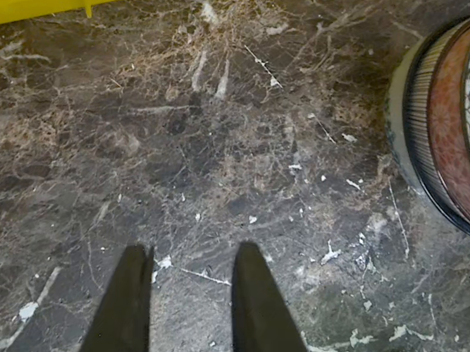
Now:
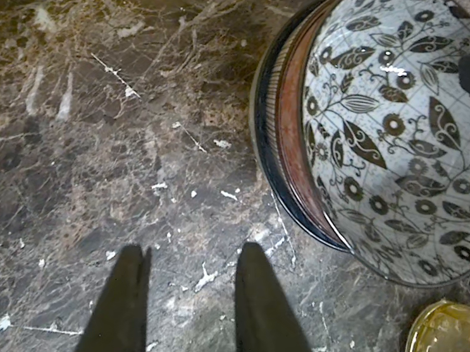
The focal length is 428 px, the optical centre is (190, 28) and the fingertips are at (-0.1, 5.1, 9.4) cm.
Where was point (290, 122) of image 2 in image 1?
[447, 113]
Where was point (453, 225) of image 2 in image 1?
out of view
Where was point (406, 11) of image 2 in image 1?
out of view
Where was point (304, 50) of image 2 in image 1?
[460, 53]
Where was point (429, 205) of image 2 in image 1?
out of view
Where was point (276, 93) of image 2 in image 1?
[427, 90]
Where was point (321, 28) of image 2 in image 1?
out of view
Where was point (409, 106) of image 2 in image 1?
out of view
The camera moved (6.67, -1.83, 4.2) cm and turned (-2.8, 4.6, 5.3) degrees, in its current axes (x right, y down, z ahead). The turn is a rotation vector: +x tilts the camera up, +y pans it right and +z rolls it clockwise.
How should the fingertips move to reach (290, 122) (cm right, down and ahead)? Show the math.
Same point in image 1: (447, 113)
Lens distortion: small
With the camera's turn undone = (447, 113) rotated by (2.8, -4.6, -5.3) degrees = (406, 67)
Shift in x = 406 - 290 = 116 px
Pixels from centre = 406 - 190 = 216 px
Depth = (focal length * move right - pixels from centre * move ahead) / shift = (428 * 6.67 - 216 * 4.2) / 116 = (2854.76 - 907.2) / 116 = 1947.56 / 116 = 16.8 cm
Right of the camera ~ 3.9 cm
Down from the camera ~ 3.4 cm
From the fingertips = (right, down, depth) - fingertips = (3.9, 3.4, 16.8) - (-0.1, 5.1, 9.4) = (4.0, -1.7, 7.4) cm
Between the fingers? no
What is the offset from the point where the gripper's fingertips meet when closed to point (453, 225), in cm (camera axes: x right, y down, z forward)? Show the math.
Same point in image 1: out of view, so can't triangulate
Estimated depth ~ 18.9 cm
Right of the camera ~ 11.7 cm
Down from the camera ~ 8.2 cm
From the fingertips = (right, down, depth) - fingertips = (11.7, 8.2, 18.9) - (-0.1, 5.1, 9.4) = (11.8, 3.1, 9.5) cm
Between the fingers? no
